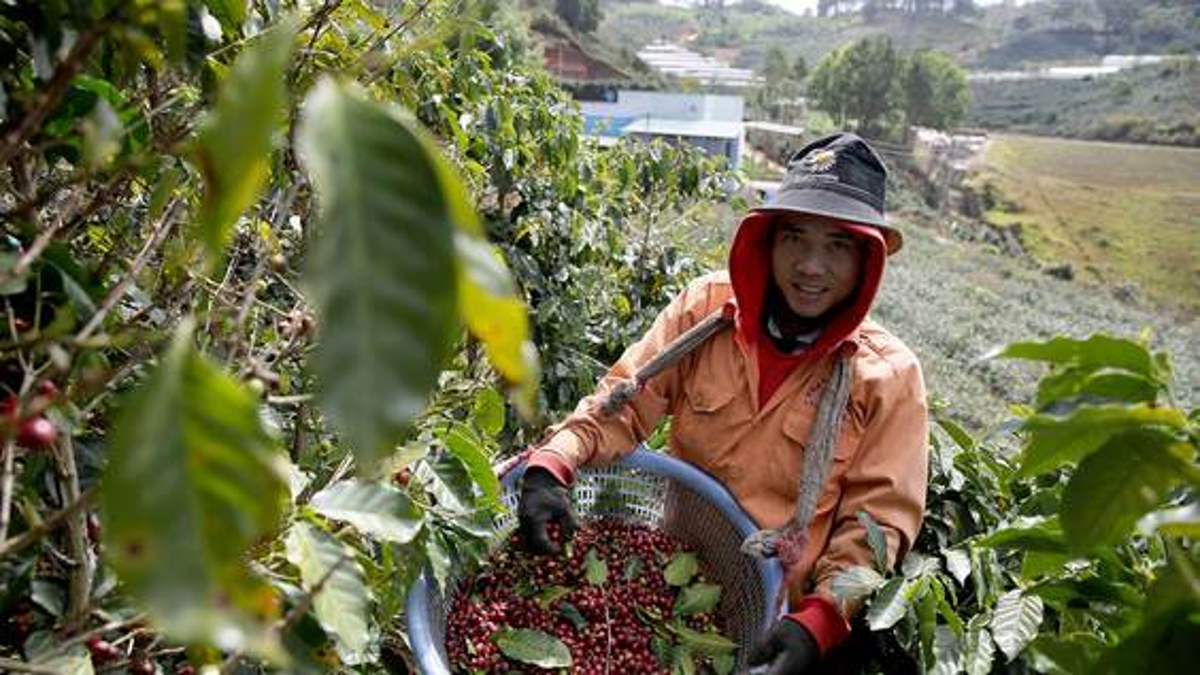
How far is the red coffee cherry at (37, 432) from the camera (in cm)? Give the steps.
Endpoints: (17, 433), (58, 433)
True size ≈ 3.2 cm
Size in the image = 58 - 17 = 41 px
Focal length ≈ 850 px
Distance = focal length · true size / size in the image = 850 · 3.2 / 41 = 66.3 cm
